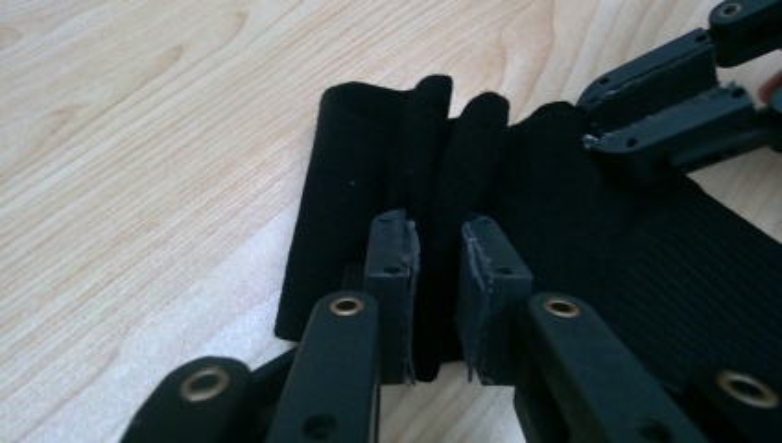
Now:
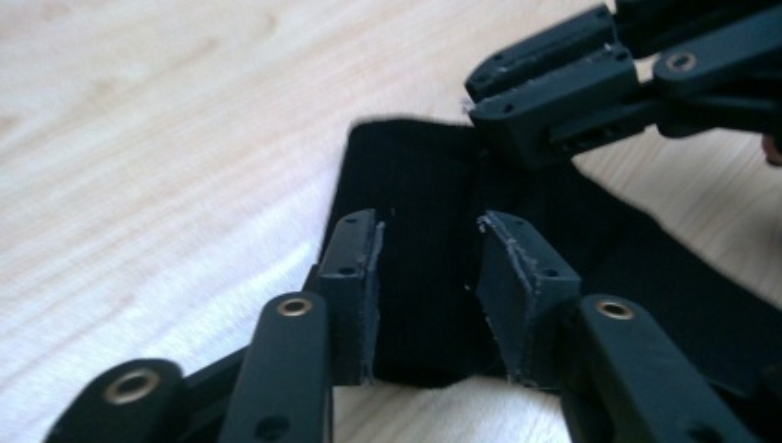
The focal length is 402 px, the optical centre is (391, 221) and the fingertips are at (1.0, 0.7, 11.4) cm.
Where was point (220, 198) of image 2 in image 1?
[204, 225]
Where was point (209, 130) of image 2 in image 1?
[184, 148]
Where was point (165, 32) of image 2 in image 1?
[126, 45]
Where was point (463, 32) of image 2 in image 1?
[455, 6]
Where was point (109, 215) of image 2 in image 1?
[82, 259]
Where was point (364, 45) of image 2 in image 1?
[344, 28]
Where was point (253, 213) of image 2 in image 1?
[243, 238]
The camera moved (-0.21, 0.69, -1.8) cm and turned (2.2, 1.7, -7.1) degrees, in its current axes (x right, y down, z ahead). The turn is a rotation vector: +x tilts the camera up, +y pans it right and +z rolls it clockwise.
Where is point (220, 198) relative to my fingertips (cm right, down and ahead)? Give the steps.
Same point in image 1: (204, 225)
Lens distortion: small
Corrected for the turn = (204, 225) rotated by (-2.2, -1.7, 7.1) degrees = (189, 216)
Shift in x = 189 - 220 = -31 px
Pixels from centre = 189 - 391 = -202 px
Depth = (focal length · move right - pixels from centre · move ahead) / shift = (402 · (-0.21) - (-202) · (-1.8)) / (-31) = (-84.42 - 363.6) / (-31) = -448.02 / (-31) = 14.5 cm
Right of the camera = (x - centre x) · depth / focal length = (220 - 391) · 14.5 / 402 = -6.2 cm
Down from the camera = (y - centre y) · depth / focal length = (198 - 221) · 14.5 / 402 = -0.8 cm
Offset = (right, down, depth) - fingertips = (-6.2, -0.8, 14.5) - (1.0, 0.7, 11.4) = (-7.2, -1.5, 3.1) cm
Between the fingers? no
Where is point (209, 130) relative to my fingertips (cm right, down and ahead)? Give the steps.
Same point in image 1: (184, 148)
Lens distortion: small
Corrected for the turn = (184, 148) rotated by (-2.2, -1.7, 7.1) degrees = (180, 137)
Shift in x = 180 - 209 = -29 px
Pixels from centre = 180 - 391 = -211 px
Depth = (focal length · move right - pixels from centre · move ahead) / shift = (402 · (-0.21) - (-211) · (-1.8)) / (-29) = (-84.42 - 379.8) / (-29) = -464.22 / (-29) = 16.0 cm
Right of the camera = (x - centre x) · depth / focal length = (209 - 391) · 16.0 / 402 = -7.2 cm
Down from the camera = (y - centre y) · depth / focal length = (130 - 221) · 16.0 / 402 = -3.6 cm
Offset = (right, down, depth) - fingertips = (-7.2, -3.6, 16.0) - (1.0, 0.7, 11.4) = (-8.2, -4.3, 4.6) cm
Between the fingers? no
